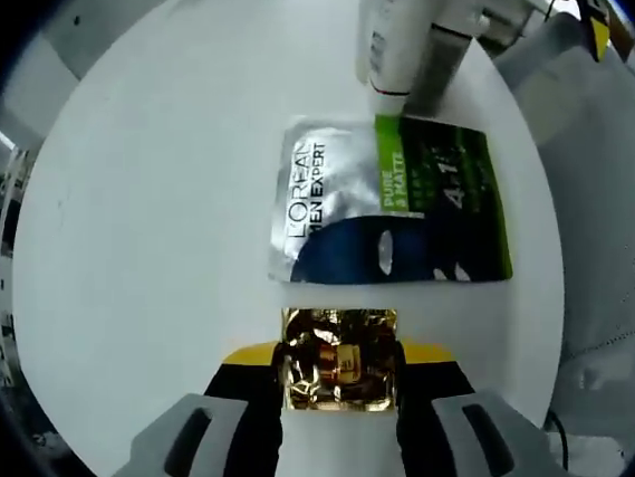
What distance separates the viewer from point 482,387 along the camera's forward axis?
0.105 m

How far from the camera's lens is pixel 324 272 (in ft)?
0.430

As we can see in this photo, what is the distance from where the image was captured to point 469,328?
0.117 m

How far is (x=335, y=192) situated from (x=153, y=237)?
0.454ft

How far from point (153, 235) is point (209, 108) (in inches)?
4.68

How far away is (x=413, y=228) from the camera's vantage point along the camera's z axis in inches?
5.20

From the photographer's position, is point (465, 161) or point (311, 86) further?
point (311, 86)

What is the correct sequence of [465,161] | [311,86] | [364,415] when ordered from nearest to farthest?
[364,415] → [465,161] → [311,86]

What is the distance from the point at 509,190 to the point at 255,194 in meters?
0.188

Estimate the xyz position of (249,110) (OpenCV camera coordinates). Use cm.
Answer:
(-5.7, -10.5, 16.8)

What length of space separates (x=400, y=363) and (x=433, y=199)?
0.330ft

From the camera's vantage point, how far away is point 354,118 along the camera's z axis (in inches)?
6.13

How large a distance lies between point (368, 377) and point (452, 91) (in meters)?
0.239

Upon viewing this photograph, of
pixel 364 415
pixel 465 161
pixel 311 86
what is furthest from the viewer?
pixel 311 86

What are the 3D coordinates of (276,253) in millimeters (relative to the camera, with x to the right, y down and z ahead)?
(-24, 8, 137)

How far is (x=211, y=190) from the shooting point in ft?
0.499

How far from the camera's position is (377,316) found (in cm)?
12.3

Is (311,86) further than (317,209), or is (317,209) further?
(311,86)

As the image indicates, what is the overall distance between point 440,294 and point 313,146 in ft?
0.407

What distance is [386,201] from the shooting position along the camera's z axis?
137 mm

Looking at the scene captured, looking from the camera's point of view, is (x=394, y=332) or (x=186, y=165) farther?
(x=186, y=165)

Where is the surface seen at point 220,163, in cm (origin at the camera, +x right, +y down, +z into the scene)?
(-7.1, -5.5, 15.7)

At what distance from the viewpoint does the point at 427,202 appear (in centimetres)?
13.5
